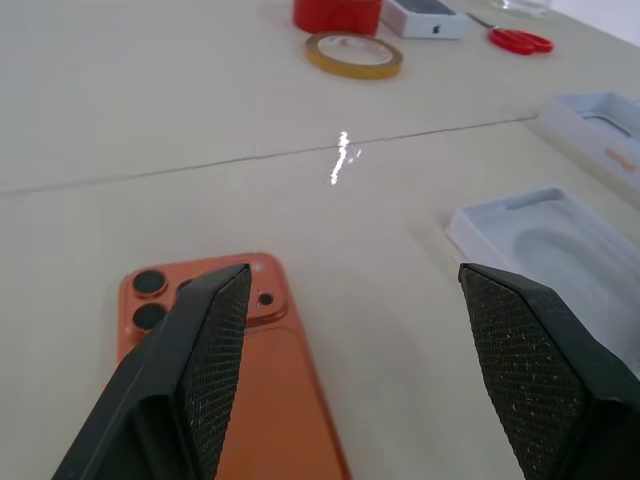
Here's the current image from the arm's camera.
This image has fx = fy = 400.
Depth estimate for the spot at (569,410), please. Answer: 0.060 m
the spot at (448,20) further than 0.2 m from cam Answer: yes
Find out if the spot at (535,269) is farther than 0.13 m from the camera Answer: yes
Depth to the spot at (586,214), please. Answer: 0.273 m
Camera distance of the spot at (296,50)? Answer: 0.426 m
